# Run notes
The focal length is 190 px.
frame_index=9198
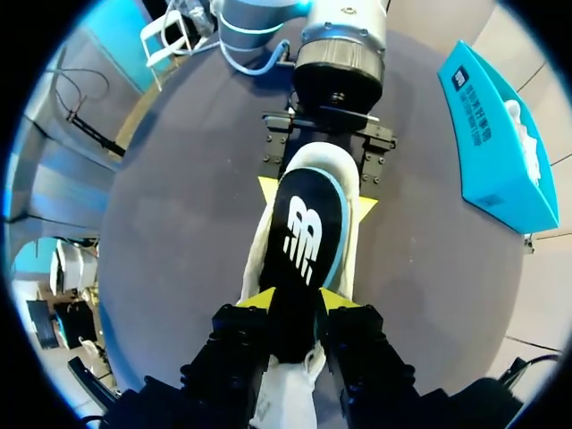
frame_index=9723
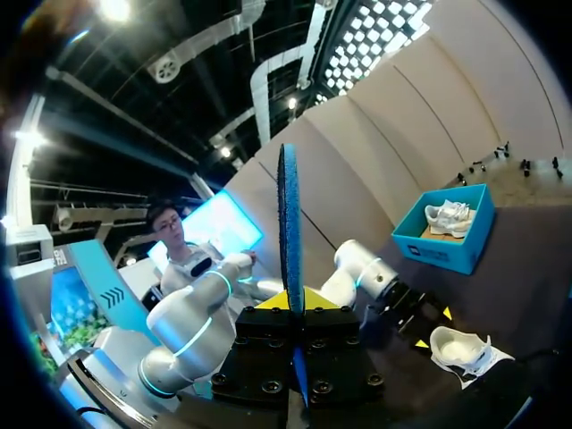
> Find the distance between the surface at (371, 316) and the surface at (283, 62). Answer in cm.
563.6 cm
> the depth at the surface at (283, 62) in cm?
377.4 cm
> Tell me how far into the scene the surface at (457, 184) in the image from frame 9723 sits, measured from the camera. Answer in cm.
186.4 cm
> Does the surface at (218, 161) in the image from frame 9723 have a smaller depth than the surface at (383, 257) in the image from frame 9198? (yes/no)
No
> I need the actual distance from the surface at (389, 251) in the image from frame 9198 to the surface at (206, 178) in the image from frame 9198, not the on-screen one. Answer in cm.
25.8 cm
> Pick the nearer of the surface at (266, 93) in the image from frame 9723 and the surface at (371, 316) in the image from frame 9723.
The surface at (371, 316) in the image from frame 9723
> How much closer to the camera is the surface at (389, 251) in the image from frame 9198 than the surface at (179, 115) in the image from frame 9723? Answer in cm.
326.7 cm
